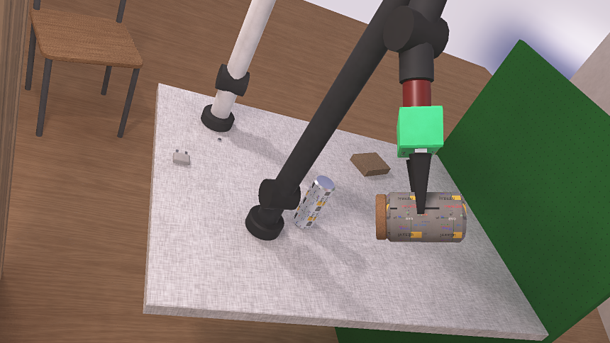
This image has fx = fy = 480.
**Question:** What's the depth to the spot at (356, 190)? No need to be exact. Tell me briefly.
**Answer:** The depth is 137cm.

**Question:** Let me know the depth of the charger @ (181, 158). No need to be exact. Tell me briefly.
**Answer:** Its depth is about 114cm.

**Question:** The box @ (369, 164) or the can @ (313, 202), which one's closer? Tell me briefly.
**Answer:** The can is closer to the camera.

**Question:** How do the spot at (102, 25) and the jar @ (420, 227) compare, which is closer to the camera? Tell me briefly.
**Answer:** The closer one is the jar @ (420, 227).

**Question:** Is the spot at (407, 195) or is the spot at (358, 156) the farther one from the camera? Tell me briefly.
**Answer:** The farther one is the spot at (358, 156).

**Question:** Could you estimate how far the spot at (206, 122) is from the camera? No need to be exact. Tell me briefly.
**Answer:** I'd say 129cm.

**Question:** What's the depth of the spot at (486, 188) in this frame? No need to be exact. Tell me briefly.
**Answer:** Depth: 152cm.

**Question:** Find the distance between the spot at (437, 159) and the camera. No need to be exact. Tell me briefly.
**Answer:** Estimated at 174cm.

